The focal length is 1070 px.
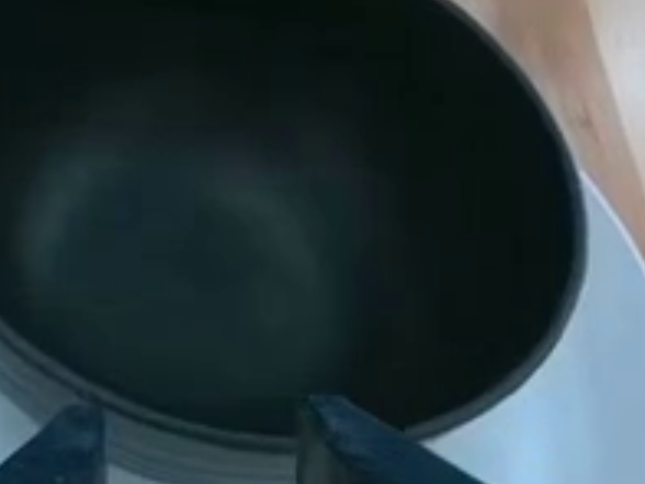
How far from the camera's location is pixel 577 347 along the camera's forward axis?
0.32 metres

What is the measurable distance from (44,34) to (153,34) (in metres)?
0.03

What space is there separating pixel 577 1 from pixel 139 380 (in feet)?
0.86

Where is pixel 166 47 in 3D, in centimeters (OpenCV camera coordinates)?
(-4.2, -5.2, 28.1)

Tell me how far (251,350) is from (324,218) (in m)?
0.04

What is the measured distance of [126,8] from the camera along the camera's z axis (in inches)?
10.65

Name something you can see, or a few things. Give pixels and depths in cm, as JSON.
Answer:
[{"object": "bowl", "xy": [238, 186], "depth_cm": 29.4}]

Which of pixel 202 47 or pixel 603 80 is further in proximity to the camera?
pixel 603 80

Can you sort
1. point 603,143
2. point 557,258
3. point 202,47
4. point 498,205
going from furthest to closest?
point 603,143 → point 202,47 → point 498,205 → point 557,258

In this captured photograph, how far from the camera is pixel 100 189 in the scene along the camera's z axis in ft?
0.92

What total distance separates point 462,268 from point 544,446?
6.4cm

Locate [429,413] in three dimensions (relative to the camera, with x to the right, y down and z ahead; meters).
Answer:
(0.020, 0.034, 0.221)

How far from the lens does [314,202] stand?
0.29 m

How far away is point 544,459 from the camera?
29.8 cm

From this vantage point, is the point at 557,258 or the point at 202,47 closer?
the point at 557,258

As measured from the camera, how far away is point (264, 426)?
0.851 ft

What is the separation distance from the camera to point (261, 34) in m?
0.28

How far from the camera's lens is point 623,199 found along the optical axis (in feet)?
1.24
